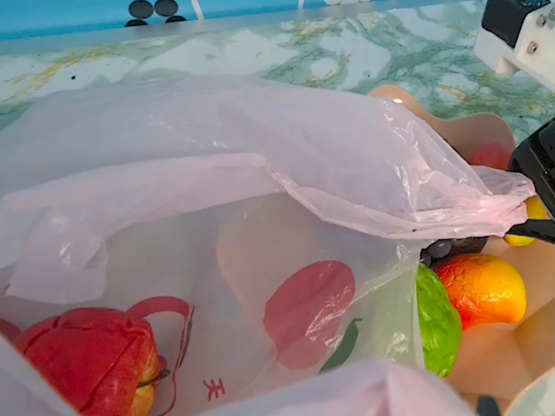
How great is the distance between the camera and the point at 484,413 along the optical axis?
84 mm

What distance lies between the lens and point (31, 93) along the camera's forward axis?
0.490 meters

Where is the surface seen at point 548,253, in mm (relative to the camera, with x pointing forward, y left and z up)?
(343, -198, -36)

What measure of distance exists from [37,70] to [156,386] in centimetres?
29.2

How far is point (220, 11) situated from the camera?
22.50 inches

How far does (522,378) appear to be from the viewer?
302 millimetres

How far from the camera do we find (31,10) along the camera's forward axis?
0.535 metres

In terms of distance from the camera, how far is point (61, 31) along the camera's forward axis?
21.82 inches

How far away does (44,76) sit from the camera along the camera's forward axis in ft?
1.636

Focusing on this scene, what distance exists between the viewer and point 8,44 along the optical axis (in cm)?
53.4

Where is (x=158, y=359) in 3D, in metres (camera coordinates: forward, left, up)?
(0.331, 0.056, -0.075)

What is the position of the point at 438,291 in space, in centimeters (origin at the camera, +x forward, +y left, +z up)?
(30.1, -9.7, -4.9)

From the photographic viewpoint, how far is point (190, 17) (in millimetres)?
571
